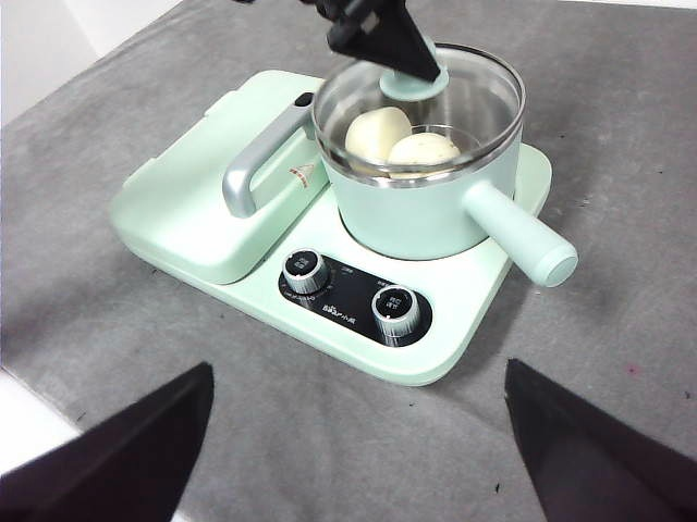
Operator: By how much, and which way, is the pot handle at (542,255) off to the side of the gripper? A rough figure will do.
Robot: 11 centimeters right, approximately.
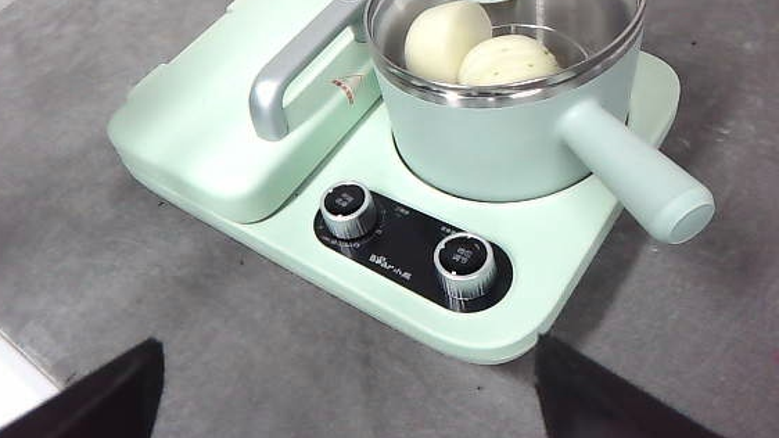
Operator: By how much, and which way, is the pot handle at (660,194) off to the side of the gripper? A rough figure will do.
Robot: 14 centimeters right, approximately.
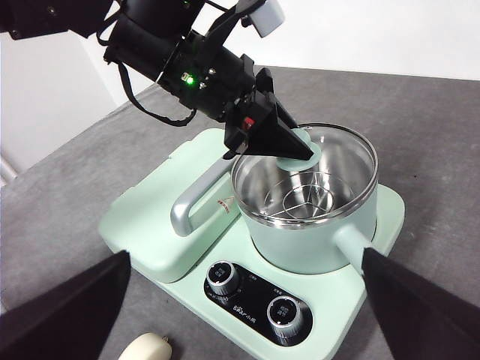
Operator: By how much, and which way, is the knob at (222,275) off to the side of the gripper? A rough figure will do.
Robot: 3 centimeters left, approximately.
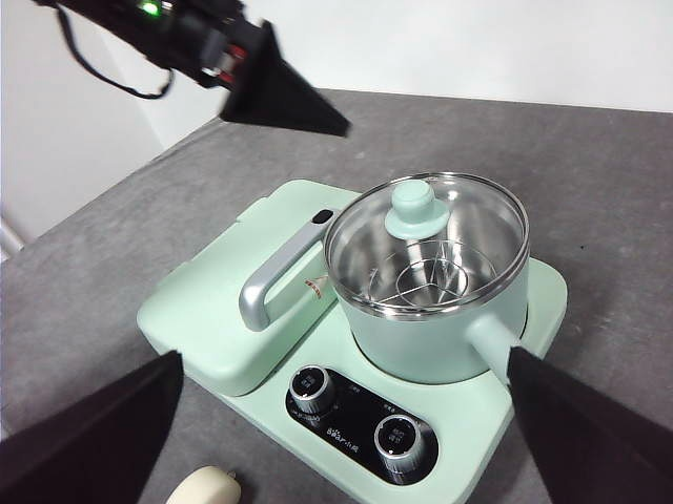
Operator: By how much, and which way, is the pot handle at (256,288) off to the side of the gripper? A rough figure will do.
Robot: 8 centimeters left, approximately.
